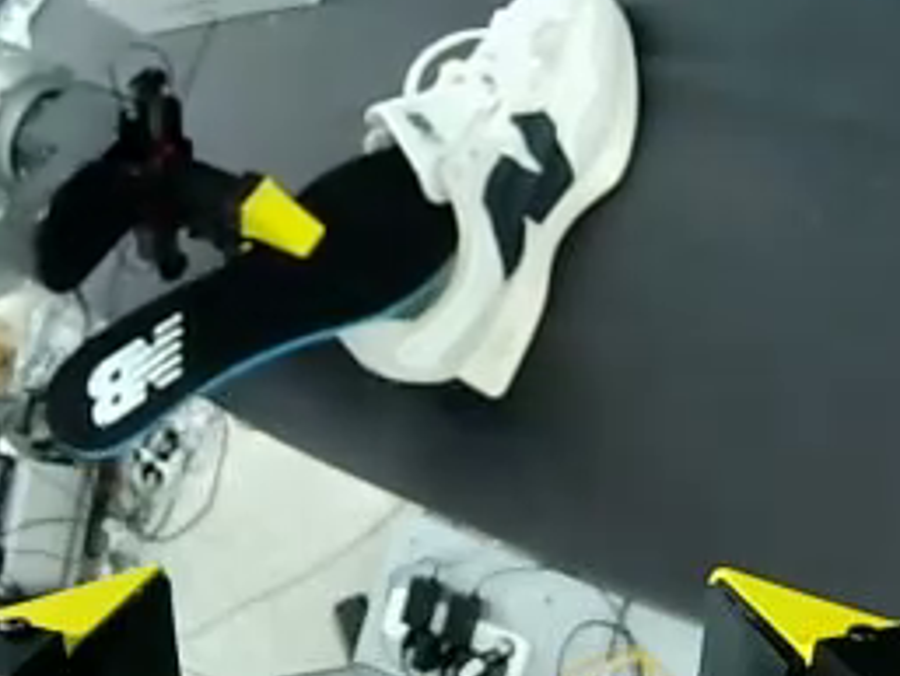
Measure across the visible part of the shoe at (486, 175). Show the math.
Physical size ≈ 14.1 cm
Edges: (368, 112), (575, 223)
Size in the image = √((575 - 368)² + (223 - 112)²) = 235 px
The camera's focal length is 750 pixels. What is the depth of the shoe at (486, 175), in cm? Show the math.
Depth = focal length · physical size / size in the image = 750 · 14.1 / 235 = 45.0 cm
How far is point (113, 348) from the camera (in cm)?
34.7
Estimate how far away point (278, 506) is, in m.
1.62
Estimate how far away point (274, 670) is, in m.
1.52
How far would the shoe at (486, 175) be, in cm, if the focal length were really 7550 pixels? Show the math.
Depth = focal length · physical size / size in the image = 7550 · 14.1 / 235 = 453.0 cm
